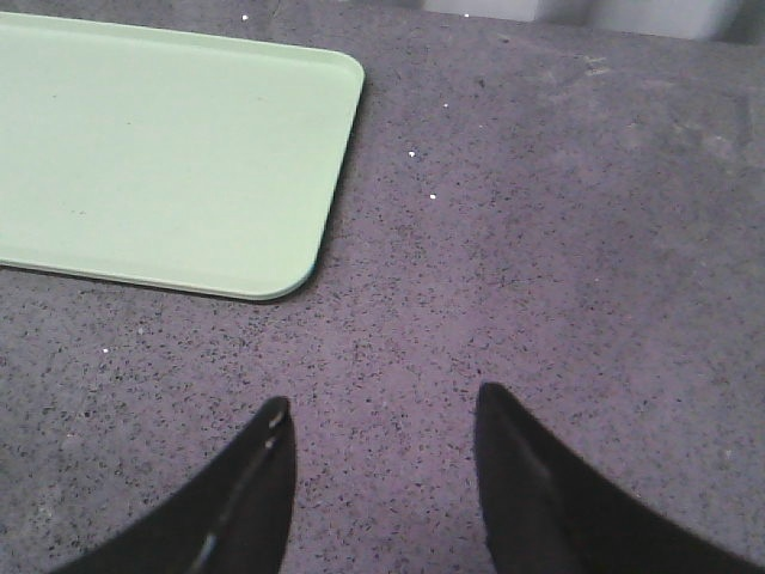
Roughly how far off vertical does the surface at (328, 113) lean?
89°
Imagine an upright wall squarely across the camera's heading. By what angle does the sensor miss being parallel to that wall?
53°
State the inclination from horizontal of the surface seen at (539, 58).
0°
